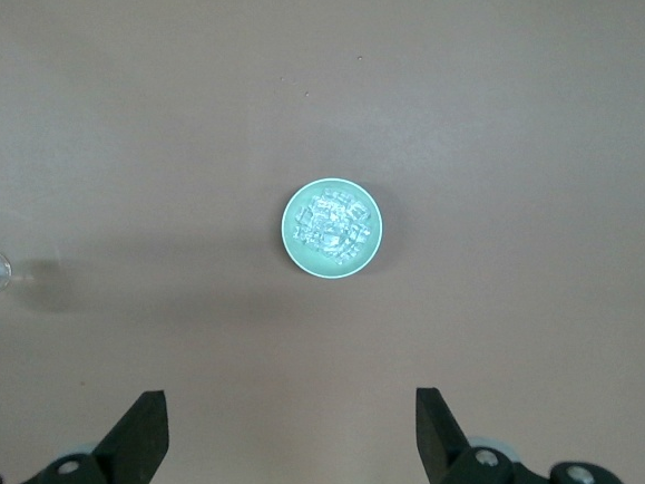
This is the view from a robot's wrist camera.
<question>Estimate the camera's range to the bowl at (332, 228).</question>
<answer>60.2 cm</answer>
<question>what depth is the spot at pixel (309, 368) at</question>
<answer>66.0 cm</answer>
<question>What's the depth to the spot at pixel (598, 400)?</question>
<answer>65.9 cm</answer>
<question>Depth reading at the spot at pixel (440, 152)?</question>
<answer>60.9 cm</answer>
<question>What's the distance to the spot at pixel (494, 187) from the camera position?</question>
<answer>61.5 cm</answer>
<question>Let me know the depth of the spot at pixel (531, 46).</question>
<answer>58.5 cm</answer>
<question>I want to know how far the spot at pixel (123, 277) is from the camera.</question>
<answer>64.4 cm</answer>
